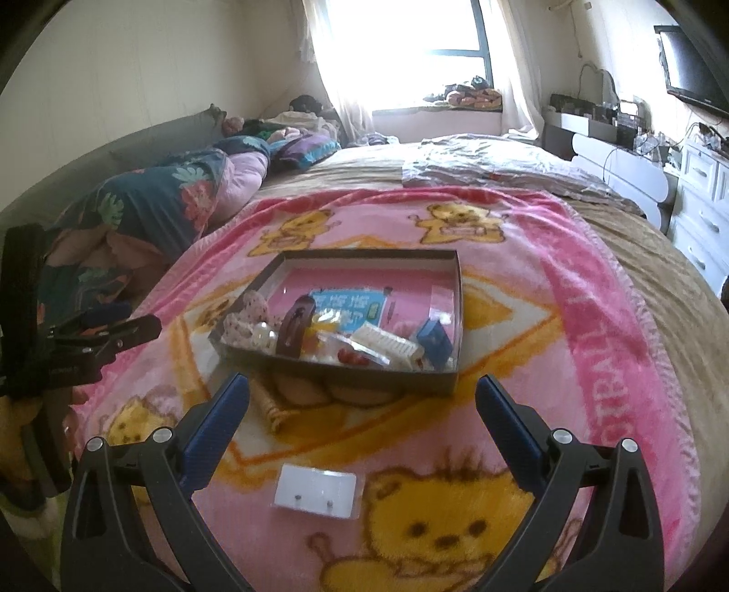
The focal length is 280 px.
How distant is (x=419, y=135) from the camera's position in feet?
7.931

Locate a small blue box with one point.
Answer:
(435, 339)

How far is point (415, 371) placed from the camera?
245 millimetres

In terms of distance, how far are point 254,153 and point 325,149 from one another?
49.6 cm

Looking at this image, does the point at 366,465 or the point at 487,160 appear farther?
the point at 487,160

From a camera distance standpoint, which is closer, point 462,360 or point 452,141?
point 462,360

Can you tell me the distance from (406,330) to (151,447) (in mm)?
260

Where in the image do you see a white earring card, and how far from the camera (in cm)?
(317,497), 18.2 cm

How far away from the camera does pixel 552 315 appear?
30.6 cm

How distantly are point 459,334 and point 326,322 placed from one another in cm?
16.2

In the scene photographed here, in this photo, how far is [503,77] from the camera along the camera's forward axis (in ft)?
5.965

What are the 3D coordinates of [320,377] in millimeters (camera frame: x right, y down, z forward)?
(-44, 83, 289)

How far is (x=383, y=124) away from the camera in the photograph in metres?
2.422

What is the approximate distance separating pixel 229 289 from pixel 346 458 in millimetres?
397

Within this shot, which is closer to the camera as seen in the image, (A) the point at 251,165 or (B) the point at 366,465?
(B) the point at 366,465

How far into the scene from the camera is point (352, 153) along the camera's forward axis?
145.3 centimetres

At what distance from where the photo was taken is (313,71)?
6.769 feet

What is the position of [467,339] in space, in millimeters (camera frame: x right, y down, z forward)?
(123, 47, 310)

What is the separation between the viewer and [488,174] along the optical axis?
741mm
